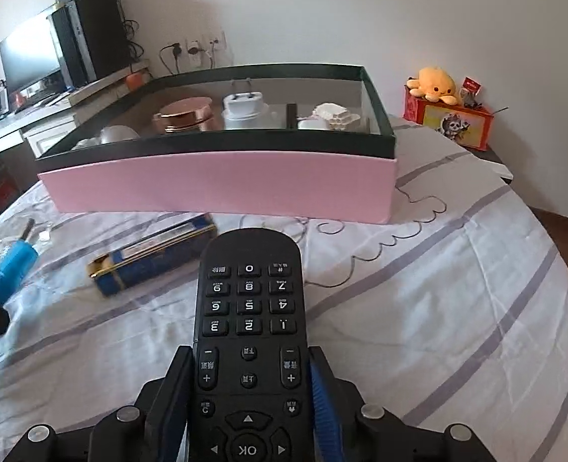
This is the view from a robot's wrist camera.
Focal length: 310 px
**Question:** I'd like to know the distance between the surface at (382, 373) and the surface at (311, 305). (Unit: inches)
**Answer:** 1.8in

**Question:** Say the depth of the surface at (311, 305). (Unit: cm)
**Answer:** 14.3cm

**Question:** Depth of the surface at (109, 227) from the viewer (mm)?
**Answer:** 203mm

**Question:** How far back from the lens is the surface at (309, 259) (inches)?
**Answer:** 6.6in

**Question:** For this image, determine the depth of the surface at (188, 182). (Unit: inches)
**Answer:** 7.7in

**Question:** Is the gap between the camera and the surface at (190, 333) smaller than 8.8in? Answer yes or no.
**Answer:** yes

